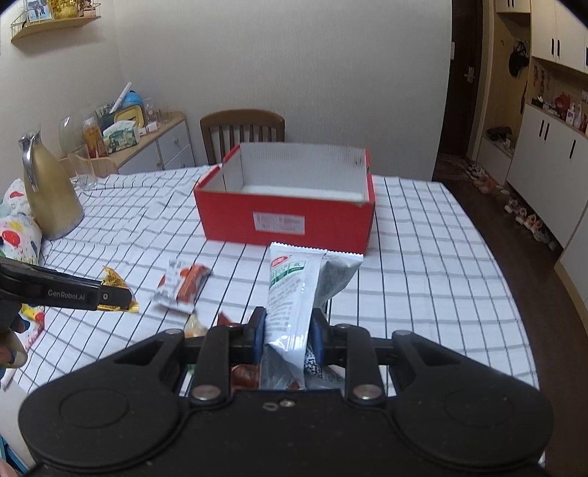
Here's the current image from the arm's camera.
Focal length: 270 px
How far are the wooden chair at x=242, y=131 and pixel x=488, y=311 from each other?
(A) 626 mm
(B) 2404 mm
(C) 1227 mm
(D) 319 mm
(C) 1227 mm

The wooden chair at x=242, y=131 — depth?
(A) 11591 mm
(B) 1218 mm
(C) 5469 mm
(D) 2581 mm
(B) 1218 mm

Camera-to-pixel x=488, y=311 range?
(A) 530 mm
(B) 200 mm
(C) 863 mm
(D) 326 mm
(D) 326 mm

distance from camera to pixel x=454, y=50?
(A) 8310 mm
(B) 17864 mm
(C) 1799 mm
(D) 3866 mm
(C) 1799 mm

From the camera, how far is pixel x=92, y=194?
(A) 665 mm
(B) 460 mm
(A) 665 mm

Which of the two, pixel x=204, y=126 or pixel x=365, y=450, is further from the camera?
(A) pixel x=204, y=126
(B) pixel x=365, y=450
(A) pixel x=204, y=126

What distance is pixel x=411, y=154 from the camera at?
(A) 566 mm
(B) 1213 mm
(B) 1213 mm

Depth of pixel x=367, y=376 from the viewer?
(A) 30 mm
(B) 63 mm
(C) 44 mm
(B) 63 mm

